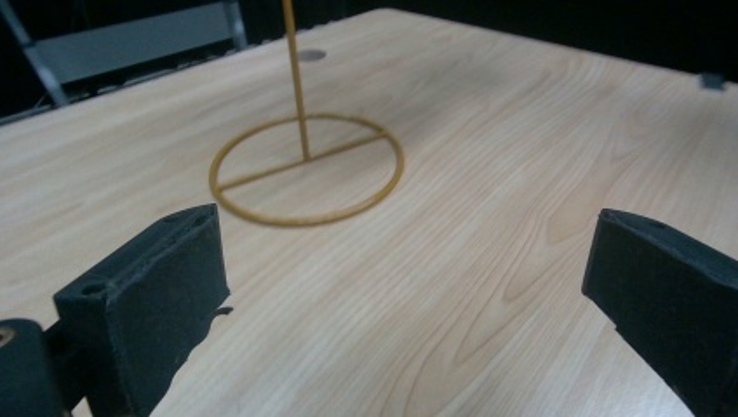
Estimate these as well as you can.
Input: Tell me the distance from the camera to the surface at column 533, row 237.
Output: 25 centimetres
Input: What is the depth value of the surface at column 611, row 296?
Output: 8 centimetres
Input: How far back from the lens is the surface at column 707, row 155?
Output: 31 centimetres
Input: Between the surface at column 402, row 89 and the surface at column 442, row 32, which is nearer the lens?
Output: The surface at column 402, row 89
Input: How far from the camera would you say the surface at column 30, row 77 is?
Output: 151 centimetres
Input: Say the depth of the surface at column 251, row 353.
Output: 19 centimetres
